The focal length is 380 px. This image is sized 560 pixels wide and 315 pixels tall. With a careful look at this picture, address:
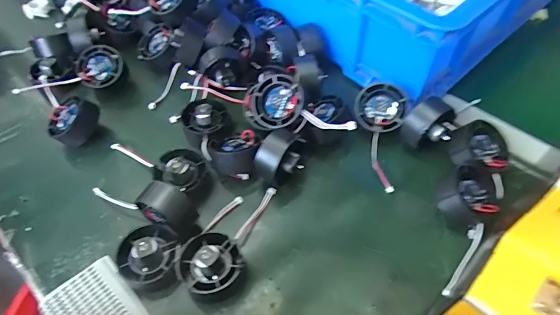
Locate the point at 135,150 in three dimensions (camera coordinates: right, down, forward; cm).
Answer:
(-16.0, -0.7, 41.9)

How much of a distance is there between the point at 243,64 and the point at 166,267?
0.806 feet

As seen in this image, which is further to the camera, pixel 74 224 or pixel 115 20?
pixel 115 20

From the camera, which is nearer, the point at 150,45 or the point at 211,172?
the point at 211,172

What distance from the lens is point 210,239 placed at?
0.321 metres

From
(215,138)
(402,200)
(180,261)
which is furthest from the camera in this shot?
(215,138)

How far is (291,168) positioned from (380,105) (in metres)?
0.123

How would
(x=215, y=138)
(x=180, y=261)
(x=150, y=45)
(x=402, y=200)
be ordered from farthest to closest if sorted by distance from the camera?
(x=150, y=45) > (x=215, y=138) > (x=402, y=200) > (x=180, y=261)

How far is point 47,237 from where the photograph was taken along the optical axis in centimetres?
35.5

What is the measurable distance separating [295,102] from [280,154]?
0.058m

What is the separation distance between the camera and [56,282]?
0.323 metres

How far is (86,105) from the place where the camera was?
401mm

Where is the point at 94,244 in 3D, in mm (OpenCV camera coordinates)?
(-168, 79, 343)

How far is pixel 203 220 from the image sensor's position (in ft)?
1.183

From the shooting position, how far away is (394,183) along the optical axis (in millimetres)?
369

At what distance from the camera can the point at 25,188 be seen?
1.244 ft

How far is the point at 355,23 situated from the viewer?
407mm

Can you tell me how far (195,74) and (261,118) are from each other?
11.1 centimetres

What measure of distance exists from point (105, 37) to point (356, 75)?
33.5cm

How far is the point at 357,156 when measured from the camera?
39.9 cm

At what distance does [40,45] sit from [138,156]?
206 millimetres

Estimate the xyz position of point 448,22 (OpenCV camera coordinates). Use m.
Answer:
(0.152, -0.123, 0.342)

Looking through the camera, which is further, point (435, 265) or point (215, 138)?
point (215, 138)
